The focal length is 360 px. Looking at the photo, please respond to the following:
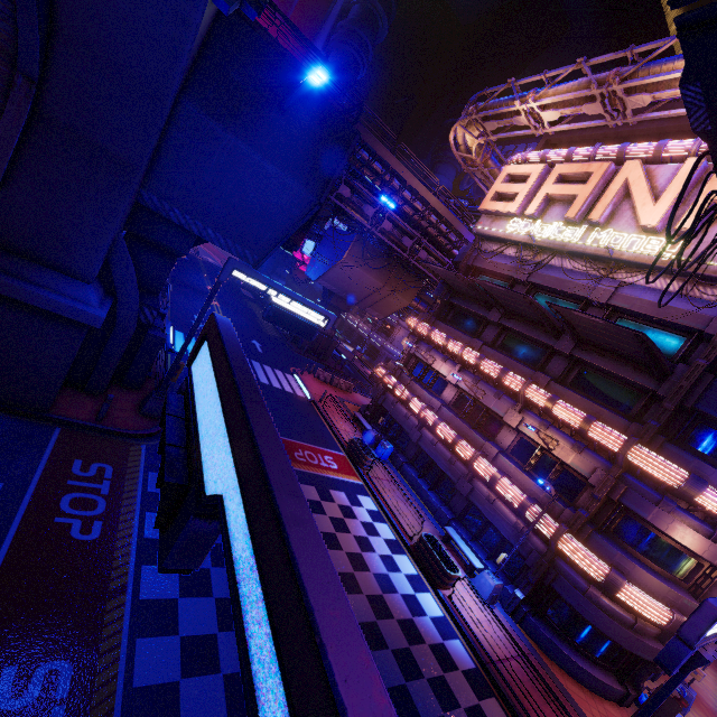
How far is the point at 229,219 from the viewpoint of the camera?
45.3 ft

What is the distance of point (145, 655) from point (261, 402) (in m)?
8.10

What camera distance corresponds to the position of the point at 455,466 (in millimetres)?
21078

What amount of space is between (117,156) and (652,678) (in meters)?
31.6

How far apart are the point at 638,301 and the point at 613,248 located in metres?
2.80

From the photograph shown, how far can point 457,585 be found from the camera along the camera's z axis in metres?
16.0

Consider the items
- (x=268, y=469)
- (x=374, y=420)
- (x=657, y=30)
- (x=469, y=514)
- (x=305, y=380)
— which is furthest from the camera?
(x=657, y=30)

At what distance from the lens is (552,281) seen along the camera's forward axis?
2070 centimetres

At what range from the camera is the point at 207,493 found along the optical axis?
10.2 ft

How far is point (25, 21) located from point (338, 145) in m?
7.98

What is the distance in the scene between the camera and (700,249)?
14.9 meters

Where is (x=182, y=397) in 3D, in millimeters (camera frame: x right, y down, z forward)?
(-2328, 510, 4730)

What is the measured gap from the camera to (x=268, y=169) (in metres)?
11.9

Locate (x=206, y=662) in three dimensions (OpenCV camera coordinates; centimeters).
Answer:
(-344, 689, 812)

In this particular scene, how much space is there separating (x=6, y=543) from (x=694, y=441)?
73.2 ft

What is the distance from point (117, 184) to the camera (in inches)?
414

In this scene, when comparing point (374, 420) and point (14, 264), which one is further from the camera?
point (374, 420)

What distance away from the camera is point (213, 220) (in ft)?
45.6

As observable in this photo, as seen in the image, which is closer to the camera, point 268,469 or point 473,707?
point 268,469

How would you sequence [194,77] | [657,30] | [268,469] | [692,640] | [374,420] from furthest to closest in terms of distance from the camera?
[657,30] → [374,420] → [194,77] → [692,640] → [268,469]

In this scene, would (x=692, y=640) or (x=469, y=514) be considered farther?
(x=469, y=514)

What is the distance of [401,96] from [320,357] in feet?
213

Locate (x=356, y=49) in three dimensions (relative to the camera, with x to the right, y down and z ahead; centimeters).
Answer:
(-25, -4501, 5228)
